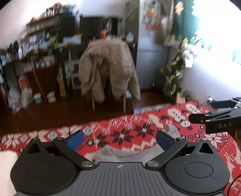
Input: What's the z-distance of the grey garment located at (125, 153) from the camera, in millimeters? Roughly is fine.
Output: ~280 millimeters
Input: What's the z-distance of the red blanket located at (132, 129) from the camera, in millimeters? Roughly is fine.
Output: ~377 millimeters
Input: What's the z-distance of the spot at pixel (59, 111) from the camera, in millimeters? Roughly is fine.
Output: ~1245 millimeters
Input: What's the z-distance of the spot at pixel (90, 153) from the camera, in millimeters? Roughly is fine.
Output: ~291 millimeters
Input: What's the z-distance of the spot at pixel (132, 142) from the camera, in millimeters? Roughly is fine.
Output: ~332 millimeters
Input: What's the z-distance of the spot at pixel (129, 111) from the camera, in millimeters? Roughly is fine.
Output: ~1269 millimeters
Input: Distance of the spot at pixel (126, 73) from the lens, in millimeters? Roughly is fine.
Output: ~909 millimeters
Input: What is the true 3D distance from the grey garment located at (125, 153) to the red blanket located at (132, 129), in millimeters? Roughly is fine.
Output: ~111 millimeters
